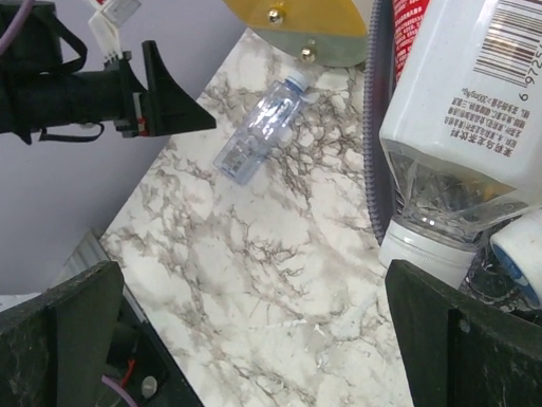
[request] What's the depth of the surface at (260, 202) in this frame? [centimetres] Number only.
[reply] 65.7
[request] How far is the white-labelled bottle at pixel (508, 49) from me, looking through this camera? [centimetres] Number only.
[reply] 12.5
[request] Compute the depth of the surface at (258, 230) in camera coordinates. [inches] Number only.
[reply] 25.1
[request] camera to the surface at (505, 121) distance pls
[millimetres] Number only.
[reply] 126
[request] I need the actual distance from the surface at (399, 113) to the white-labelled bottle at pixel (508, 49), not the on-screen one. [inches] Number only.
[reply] 1.3
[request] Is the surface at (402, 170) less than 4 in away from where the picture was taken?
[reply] No.
